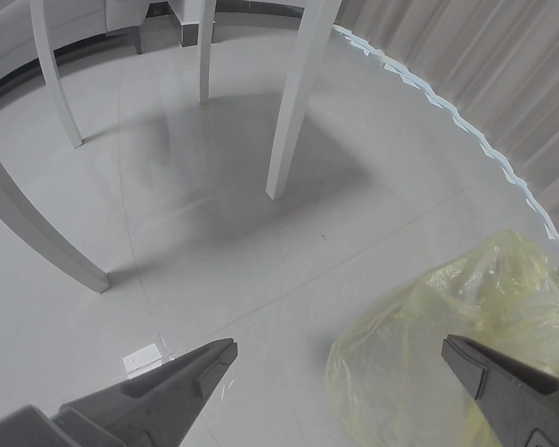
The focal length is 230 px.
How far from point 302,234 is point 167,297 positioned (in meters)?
0.24

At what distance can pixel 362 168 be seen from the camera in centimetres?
53.1

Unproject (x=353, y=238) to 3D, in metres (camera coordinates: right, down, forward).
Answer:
(0.139, 0.029, 0.414)

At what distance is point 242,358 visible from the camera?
28.6 cm

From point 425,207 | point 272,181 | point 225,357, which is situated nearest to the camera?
point 225,357

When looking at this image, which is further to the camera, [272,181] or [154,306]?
[272,181]

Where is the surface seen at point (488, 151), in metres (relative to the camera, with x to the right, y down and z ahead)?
(1.076, -0.404, 0.837)

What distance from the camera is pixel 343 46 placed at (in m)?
1.19

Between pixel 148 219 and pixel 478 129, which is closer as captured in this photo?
pixel 148 219

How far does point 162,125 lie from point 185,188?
217 millimetres

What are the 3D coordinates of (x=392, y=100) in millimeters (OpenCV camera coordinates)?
(466, -551, 831)

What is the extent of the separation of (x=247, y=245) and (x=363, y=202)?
0.27m

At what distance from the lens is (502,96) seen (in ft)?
2.27

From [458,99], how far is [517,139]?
16.02 inches

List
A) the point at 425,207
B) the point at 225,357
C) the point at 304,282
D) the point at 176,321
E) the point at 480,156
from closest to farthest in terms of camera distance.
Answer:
1. the point at 225,357
2. the point at 176,321
3. the point at 304,282
4. the point at 425,207
5. the point at 480,156

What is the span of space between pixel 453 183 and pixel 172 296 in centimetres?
80.2

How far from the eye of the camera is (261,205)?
16.73 inches

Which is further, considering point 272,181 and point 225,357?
point 272,181

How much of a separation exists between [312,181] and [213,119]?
0.988 feet

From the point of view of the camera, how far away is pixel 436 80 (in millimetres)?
973

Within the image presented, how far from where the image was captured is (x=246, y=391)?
0.860 ft

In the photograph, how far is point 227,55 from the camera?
0.78 m

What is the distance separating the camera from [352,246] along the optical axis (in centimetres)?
40.5
